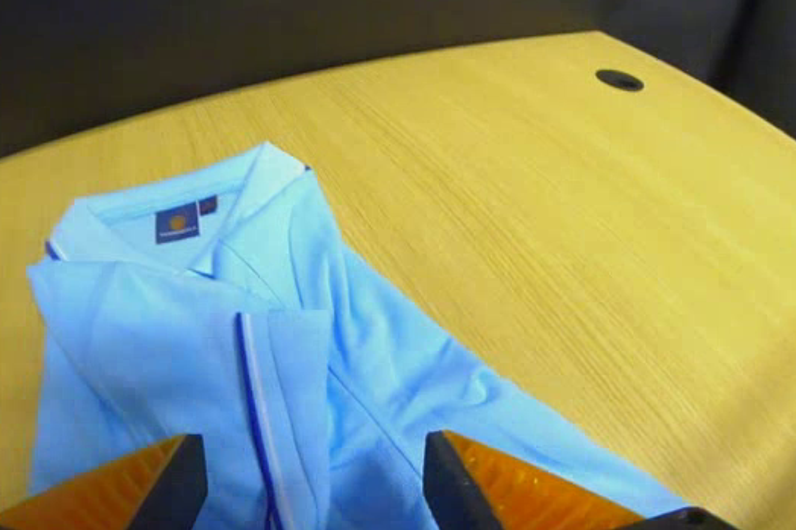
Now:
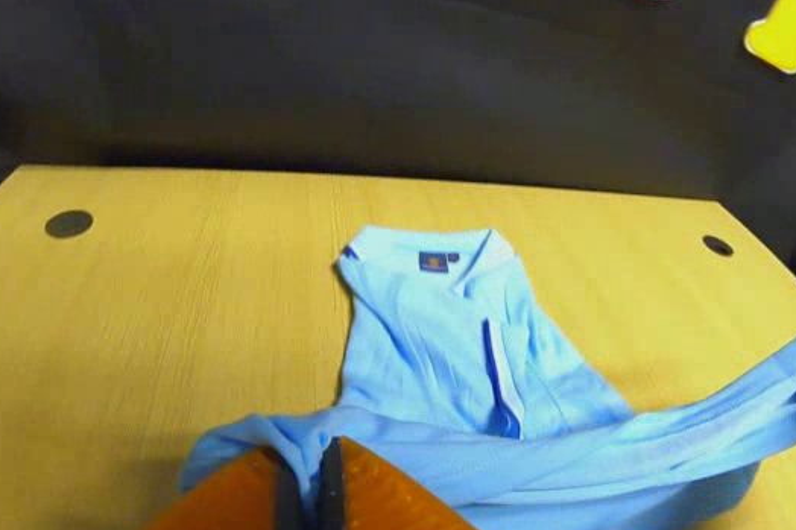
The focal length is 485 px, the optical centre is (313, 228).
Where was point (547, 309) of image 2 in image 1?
[368, 248]
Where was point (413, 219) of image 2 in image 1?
[159, 166]
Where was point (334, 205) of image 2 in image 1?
[55, 184]
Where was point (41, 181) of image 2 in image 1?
out of view
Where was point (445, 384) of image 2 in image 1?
hidden
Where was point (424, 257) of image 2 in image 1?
[164, 220]
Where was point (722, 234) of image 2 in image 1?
[619, 65]
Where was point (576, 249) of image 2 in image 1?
[411, 137]
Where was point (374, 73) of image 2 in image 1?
out of view
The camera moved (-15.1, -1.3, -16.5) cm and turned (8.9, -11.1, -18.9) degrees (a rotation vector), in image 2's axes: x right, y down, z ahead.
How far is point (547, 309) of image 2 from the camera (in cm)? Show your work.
Same point in image 1: (368, 248)
Lens distortion: too large to triangulate
Depth by eye ≈ 41.7 cm
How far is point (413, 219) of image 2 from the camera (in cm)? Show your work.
Same point in image 1: (159, 166)
Lens distortion: too large to triangulate
Depth by eye ≈ 54.3 cm
